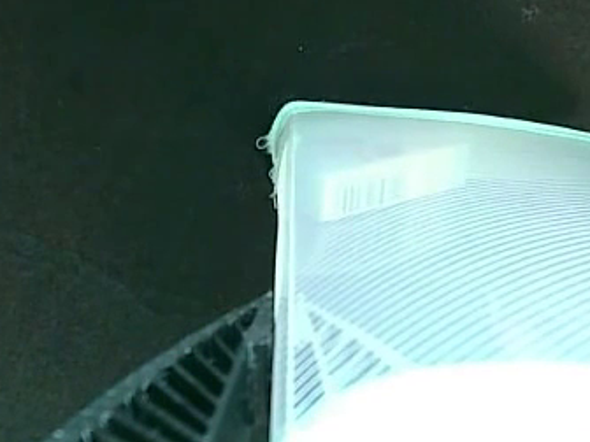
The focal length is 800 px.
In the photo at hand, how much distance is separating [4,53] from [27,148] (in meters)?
0.026

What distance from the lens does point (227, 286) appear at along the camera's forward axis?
234 mm

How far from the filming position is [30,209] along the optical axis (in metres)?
0.226

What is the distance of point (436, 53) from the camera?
22.1cm

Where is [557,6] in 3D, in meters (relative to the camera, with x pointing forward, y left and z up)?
(0.220, -0.074, 0.060)

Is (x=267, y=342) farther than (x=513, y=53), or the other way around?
(x=513, y=53)

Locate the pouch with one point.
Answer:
[546, 295]

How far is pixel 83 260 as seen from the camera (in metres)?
0.230

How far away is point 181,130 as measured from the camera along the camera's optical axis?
0.222 metres

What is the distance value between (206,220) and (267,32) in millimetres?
56

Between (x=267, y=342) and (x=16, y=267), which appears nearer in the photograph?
(x=267, y=342)

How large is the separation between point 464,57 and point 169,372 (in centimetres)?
13.9

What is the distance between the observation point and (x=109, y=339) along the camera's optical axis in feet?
0.773

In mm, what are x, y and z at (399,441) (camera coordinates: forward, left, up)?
(91, -12, -25)

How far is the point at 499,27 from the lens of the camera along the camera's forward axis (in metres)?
0.220

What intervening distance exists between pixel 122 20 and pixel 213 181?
1.96 inches

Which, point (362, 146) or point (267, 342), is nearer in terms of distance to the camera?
point (267, 342)

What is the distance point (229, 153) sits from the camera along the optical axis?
224 millimetres
